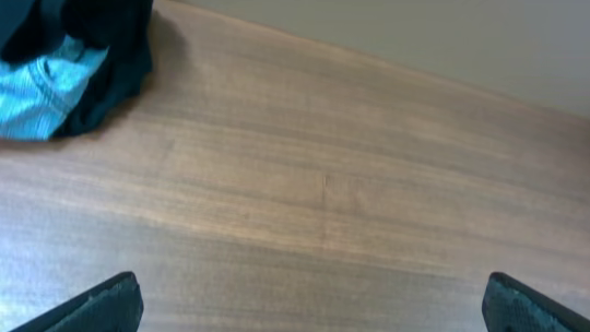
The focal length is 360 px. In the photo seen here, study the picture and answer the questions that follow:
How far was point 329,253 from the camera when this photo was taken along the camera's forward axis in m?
0.33

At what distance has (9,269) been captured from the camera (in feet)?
0.85

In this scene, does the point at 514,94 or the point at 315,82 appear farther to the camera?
the point at 514,94

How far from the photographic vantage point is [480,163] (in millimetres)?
481

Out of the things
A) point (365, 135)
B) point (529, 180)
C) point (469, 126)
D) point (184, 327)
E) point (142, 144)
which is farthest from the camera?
point (469, 126)

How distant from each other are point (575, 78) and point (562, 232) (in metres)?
0.32

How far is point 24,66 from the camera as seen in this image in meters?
0.30

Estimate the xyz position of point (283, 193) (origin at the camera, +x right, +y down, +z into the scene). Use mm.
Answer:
(-11, 28, 362)

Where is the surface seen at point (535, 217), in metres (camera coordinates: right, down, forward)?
(0.310, 0.067, 0.436)

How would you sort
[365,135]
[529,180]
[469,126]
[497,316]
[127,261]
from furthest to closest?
1. [469,126]
2. [529,180]
3. [365,135]
4. [127,261]
5. [497,316]

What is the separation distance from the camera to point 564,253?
406 millimetres

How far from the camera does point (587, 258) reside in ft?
1.35

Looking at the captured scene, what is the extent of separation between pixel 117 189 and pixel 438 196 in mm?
343

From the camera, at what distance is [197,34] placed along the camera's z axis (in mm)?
504

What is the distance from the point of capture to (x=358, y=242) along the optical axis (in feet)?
1.13

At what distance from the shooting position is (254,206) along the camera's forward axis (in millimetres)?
342

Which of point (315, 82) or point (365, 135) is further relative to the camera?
point (315, 82)

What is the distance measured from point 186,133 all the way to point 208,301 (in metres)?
0.18

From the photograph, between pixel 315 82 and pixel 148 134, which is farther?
pixel 315 82

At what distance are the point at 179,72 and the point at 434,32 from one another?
1.279 feet

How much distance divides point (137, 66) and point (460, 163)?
42.0 centimetres

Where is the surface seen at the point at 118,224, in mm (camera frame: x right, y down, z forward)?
(-144, 48, 299)

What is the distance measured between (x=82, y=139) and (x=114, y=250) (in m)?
0.12
